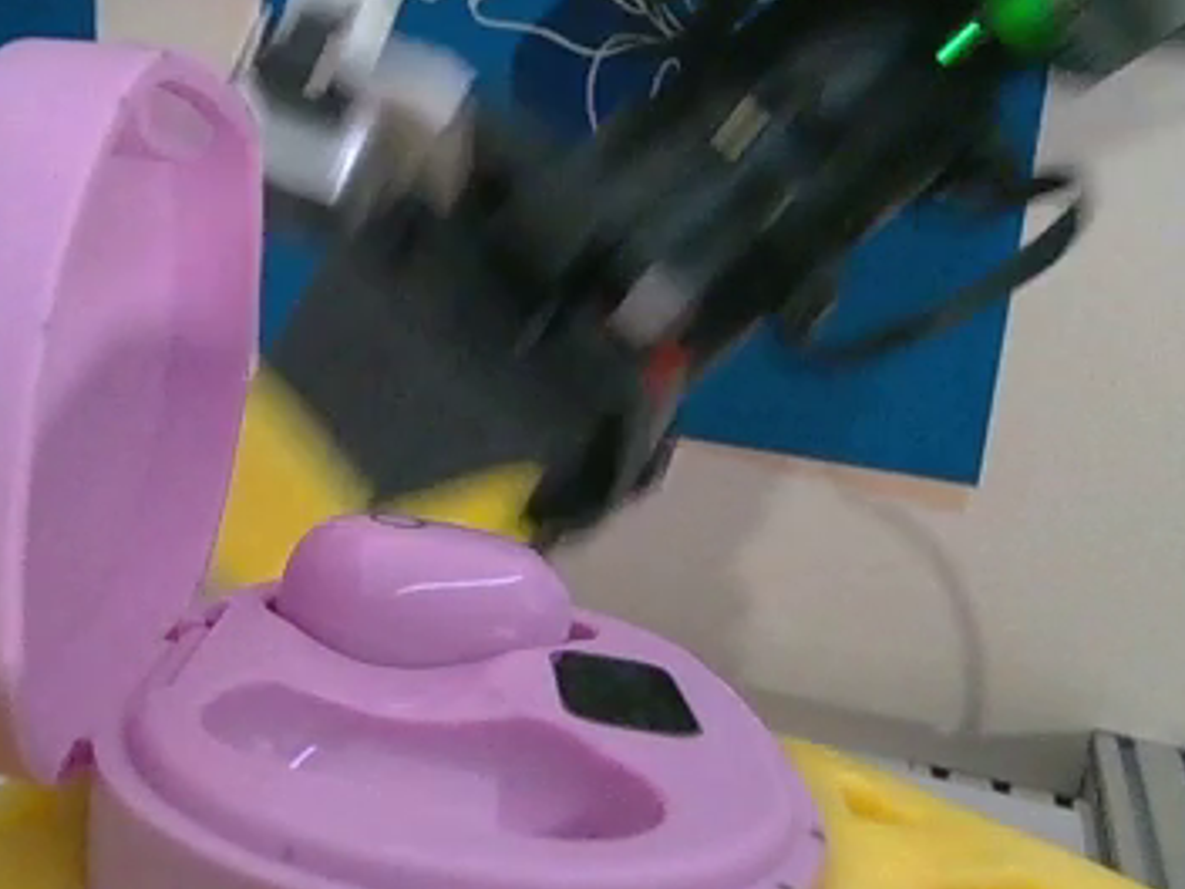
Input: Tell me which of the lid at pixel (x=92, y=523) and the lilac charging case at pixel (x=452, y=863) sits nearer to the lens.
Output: lilac charging case
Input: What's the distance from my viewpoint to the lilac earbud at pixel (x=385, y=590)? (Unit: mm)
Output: 82
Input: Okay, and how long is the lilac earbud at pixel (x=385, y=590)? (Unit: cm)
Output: 1.9
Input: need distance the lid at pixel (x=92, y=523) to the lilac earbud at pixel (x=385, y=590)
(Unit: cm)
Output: 2.1
